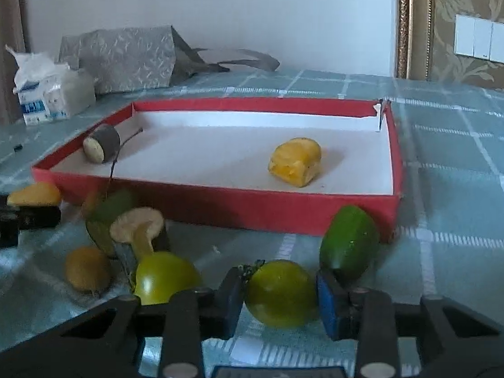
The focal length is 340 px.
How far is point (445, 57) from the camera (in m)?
0.63
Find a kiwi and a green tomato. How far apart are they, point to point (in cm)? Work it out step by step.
Kiwi: pixel (87, 268), depth ~ 17.1 cm
Green tomato: pixel (281, 292), depth ~ 13.0 cm
Gap in the image plane ~ 11.3 cm
Depth gap = 17.1 - 13.0 = 4.1 cm
Total distance = sqrt(gap in the image plane**2 + depth gap**2) = sqrt(11.3**2 + 4.1**2) = 12.0 cm
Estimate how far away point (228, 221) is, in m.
0.23
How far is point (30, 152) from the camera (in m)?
0.38
